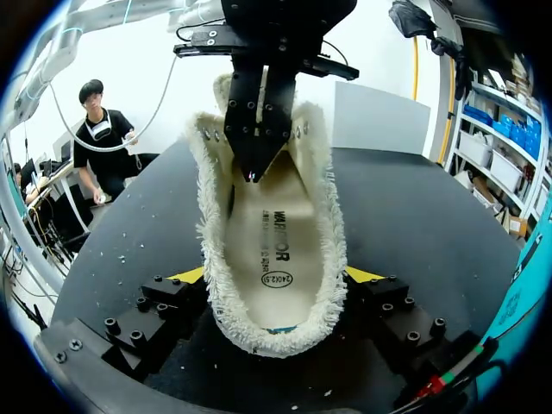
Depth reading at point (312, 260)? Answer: 0.099m
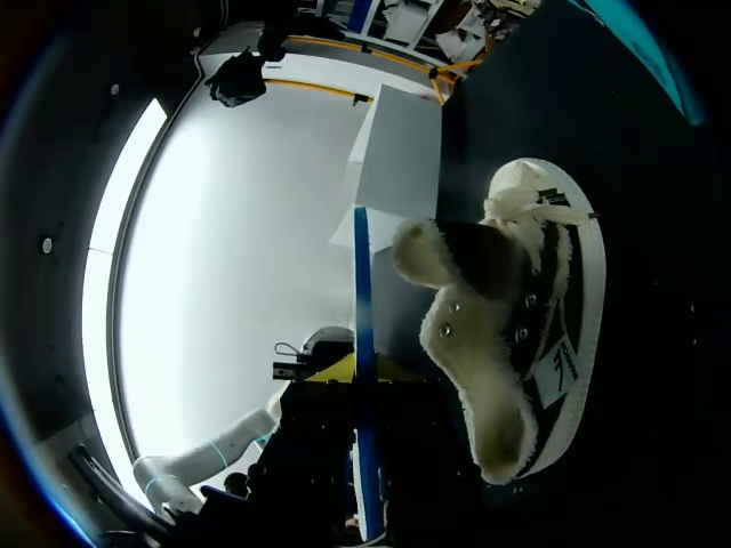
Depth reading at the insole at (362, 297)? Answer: 0.112m
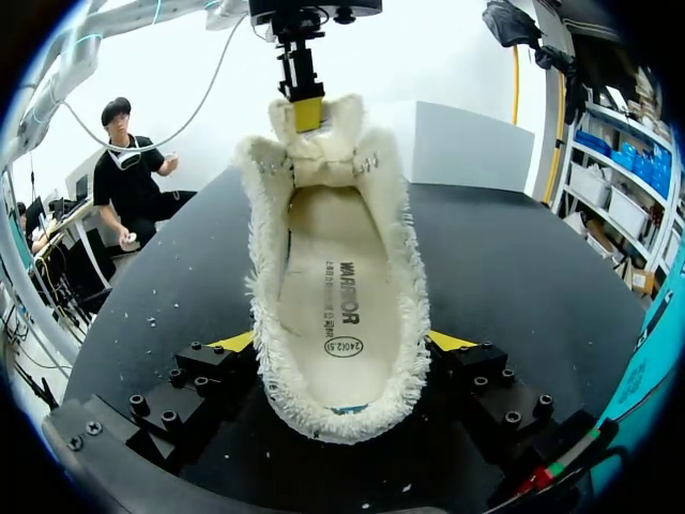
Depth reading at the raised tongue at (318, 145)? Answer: 0.160m
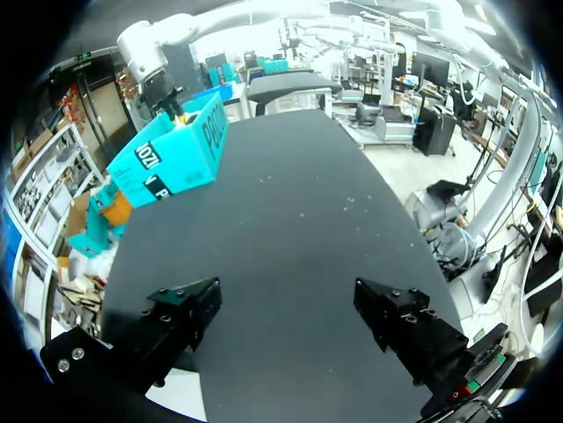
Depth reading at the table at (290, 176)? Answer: 0.400m
